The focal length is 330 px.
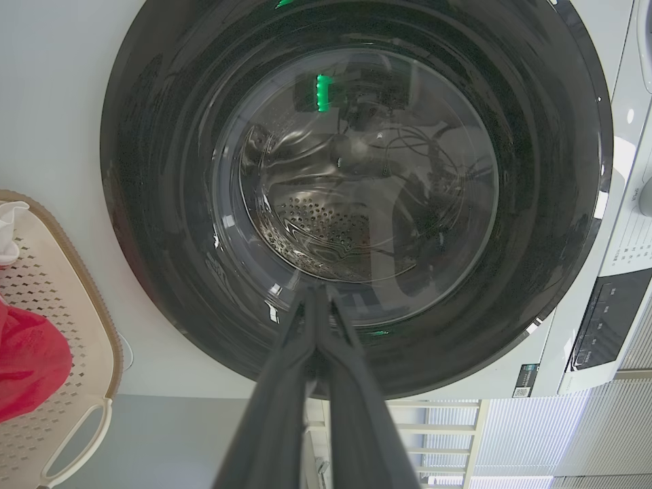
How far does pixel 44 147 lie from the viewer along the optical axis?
0.332 meters

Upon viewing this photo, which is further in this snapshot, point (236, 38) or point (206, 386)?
point (206, 386)

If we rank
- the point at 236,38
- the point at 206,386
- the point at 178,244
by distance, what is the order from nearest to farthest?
the point at 236,38 → the point at 178,244 → the point at 206,386

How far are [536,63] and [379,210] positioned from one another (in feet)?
0.618

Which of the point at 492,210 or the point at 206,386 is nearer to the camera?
the point at 492,210

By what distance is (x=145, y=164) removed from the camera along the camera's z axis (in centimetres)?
29.4

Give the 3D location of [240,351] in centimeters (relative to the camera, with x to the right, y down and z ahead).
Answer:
(-9.7, 12.2, 37.8)

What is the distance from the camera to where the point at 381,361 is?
1.258 feet

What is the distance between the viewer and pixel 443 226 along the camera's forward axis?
1.161 ft

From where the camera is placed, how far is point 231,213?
368 mm

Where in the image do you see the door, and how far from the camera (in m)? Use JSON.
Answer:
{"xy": [163, 204], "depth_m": 0.313}

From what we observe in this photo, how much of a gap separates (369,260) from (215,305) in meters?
0.181

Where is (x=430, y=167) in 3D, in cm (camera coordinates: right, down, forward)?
(10.6, -7.8, 33.4)

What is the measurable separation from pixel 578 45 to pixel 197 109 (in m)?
0.296

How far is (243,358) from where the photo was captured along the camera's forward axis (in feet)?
1.249

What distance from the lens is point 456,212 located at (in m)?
0.343

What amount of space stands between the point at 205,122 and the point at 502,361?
425mm

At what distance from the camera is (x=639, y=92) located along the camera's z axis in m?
0.261
